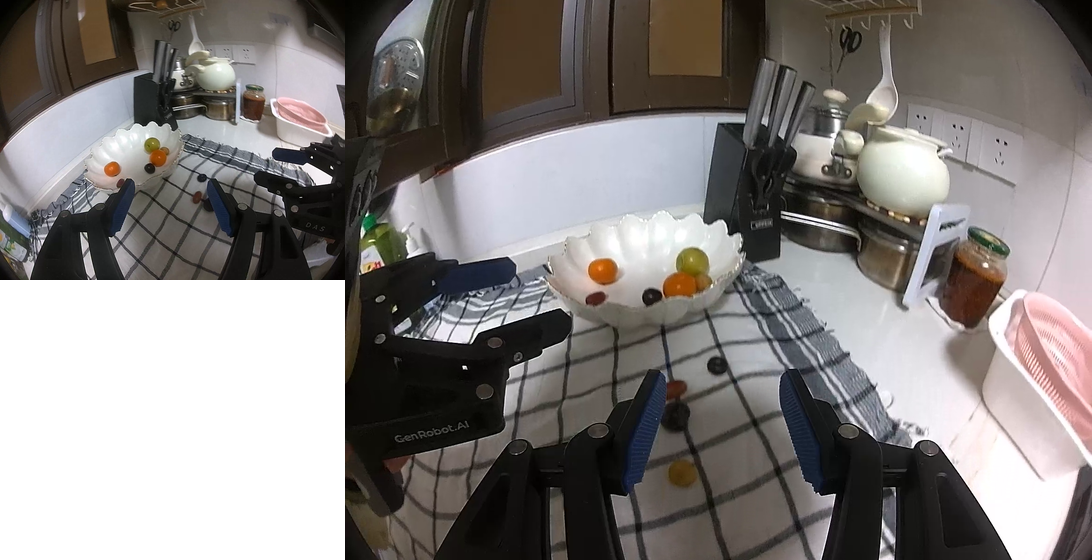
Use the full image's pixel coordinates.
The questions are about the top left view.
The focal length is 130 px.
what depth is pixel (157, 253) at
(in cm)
About 17.6 cm.
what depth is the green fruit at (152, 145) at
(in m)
0.380 m or so.
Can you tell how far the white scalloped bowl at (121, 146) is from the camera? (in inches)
17.1 in or so.
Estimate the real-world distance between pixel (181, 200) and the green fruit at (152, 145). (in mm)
The distance is about 179 mm.
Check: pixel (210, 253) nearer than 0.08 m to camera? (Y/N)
N.
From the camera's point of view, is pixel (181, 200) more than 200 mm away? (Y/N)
Y.
